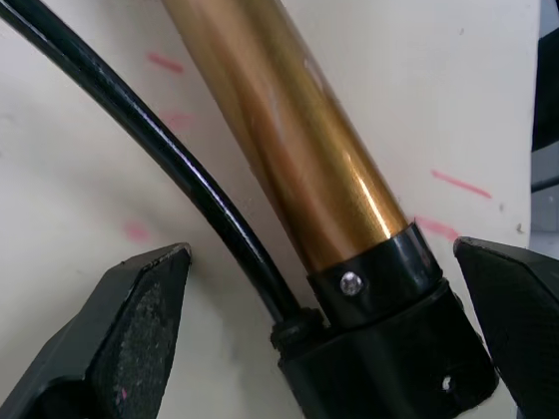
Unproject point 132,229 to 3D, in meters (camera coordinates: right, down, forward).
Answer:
(-0.035, 0.005, 0.095)

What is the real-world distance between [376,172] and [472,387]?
0.049 meters

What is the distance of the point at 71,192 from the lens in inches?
3.69

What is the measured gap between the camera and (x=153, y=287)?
2.91 inches

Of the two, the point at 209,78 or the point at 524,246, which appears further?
the point at 524,246

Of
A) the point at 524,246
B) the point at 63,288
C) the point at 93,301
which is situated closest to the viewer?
the point at 93,301

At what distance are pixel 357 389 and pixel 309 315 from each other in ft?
0.059

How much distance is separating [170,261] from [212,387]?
0.109 ft

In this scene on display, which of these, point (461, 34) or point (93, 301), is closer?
point (93, 301)

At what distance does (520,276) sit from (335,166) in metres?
0.042

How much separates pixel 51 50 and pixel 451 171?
0.115 metres

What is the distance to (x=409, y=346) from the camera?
0.252ft

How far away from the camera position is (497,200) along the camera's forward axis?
0.129 m

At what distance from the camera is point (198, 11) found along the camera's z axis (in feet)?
0.299

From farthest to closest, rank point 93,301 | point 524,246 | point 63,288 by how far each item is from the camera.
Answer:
point 524,246 → point 63,288 → point 93,301

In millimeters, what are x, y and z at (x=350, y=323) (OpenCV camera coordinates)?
(15, 24, 81)

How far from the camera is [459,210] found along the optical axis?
0.410 feet

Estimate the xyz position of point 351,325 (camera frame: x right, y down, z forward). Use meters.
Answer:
(0.015, 0.024, 0.081)

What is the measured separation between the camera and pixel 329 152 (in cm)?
8.5

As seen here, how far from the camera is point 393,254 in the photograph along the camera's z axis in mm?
80

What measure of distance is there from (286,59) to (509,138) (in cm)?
9.4

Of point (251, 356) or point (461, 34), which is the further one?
point (461, 34)

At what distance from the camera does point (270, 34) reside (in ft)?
0.294
